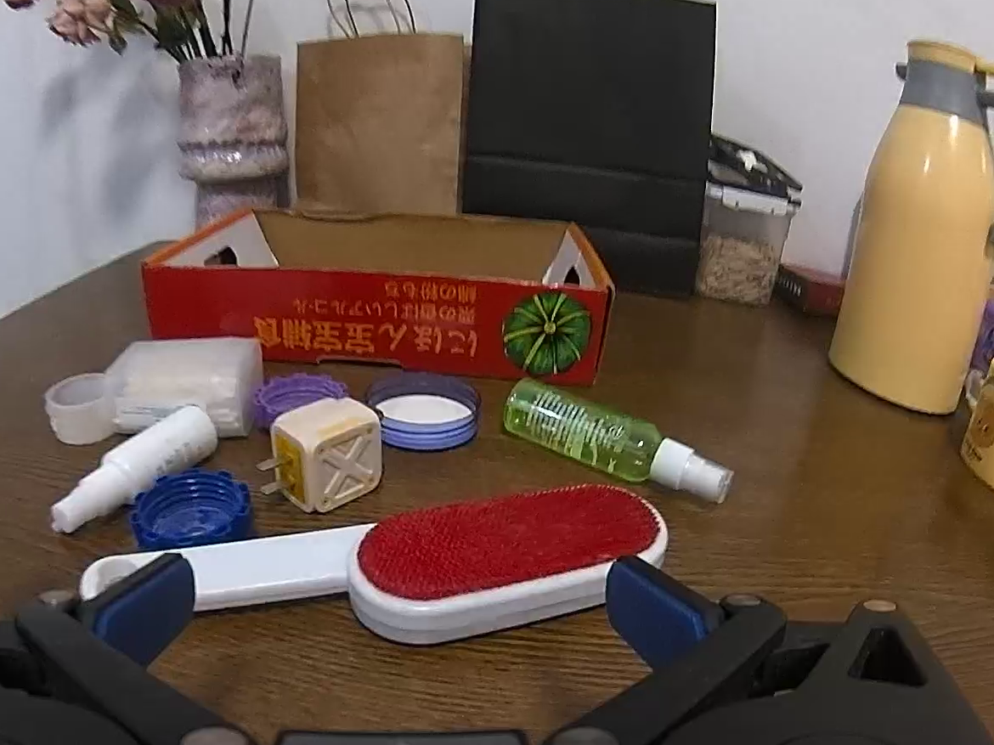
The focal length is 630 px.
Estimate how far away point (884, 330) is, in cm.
40.3
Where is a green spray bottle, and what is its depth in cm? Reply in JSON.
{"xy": [606, 439], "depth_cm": 30.9}
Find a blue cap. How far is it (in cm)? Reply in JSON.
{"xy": [191, 509], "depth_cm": 26.1}
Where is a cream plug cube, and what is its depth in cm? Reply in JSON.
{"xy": [327, 454], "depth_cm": 27.7}
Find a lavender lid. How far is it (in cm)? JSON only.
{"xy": [423, 411], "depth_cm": 37.0}
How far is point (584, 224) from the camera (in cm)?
61.1
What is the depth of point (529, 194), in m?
0.61
